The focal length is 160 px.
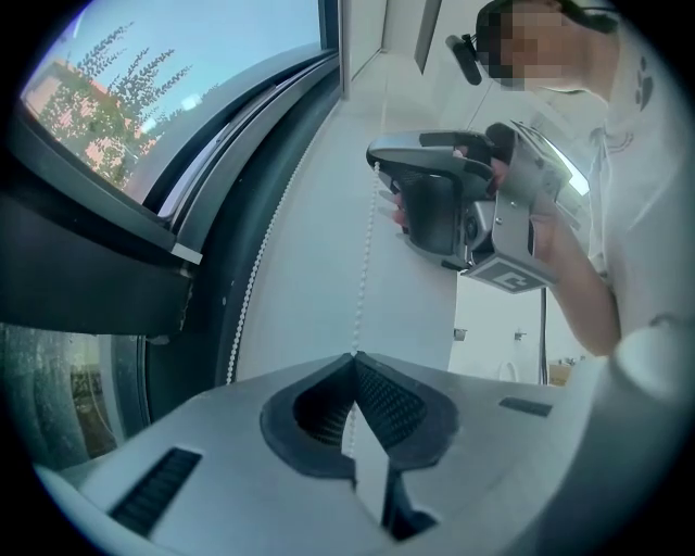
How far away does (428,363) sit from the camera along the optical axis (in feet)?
0.478

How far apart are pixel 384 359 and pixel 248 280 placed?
0.145 m

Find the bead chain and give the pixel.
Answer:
(366,252)

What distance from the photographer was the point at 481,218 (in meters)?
0.086

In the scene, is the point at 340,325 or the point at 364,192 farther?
the point at 364,192

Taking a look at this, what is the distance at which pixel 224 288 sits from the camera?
134 mm

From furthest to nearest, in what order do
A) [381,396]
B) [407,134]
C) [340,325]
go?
[340,325] > [407,134] > [381,396]

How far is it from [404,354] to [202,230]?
0.228 meters

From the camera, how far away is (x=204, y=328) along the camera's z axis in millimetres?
124

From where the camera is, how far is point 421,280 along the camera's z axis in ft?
0.546

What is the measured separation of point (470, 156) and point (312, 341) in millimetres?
210

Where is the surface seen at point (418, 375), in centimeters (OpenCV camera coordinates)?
(3.5, 5.0, 7.2)

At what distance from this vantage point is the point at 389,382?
7.1cm

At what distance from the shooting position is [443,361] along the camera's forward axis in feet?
0.476

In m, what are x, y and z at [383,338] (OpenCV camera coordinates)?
(0.034, 0.062, 0.154)

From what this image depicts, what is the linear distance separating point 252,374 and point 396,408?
156 millimetres

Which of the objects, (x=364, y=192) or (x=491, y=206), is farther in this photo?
(x=364, y=192)

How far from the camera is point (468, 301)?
5.337ft
